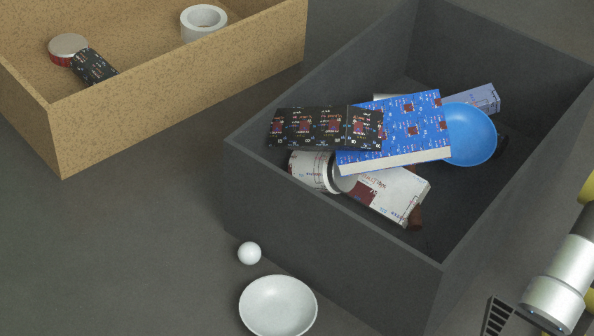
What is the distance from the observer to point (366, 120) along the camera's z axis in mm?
1235

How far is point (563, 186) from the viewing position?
151.7cm

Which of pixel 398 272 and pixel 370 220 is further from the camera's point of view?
pixel 370 220

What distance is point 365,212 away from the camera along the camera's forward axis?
1.433 meters

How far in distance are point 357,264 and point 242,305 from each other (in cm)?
20.2

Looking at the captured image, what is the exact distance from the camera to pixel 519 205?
4.427 ft

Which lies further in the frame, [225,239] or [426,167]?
[426,167]

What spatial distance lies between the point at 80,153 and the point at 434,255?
667 millimetres

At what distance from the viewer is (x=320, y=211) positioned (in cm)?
117.3

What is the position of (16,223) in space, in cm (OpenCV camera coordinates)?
(-49.0, 9.7, 136.7)

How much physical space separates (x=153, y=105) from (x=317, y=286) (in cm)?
48.6

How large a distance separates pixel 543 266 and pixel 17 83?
3.222 feet

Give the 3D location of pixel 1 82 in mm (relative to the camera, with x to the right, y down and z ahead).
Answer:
(-551, -159, 1460)

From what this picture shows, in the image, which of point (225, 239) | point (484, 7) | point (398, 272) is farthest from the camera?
point (484, 7)

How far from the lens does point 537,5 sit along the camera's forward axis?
6.435 feet

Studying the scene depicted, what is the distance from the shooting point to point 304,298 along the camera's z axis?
127.5 cm

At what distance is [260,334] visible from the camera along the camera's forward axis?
1220 millimetres

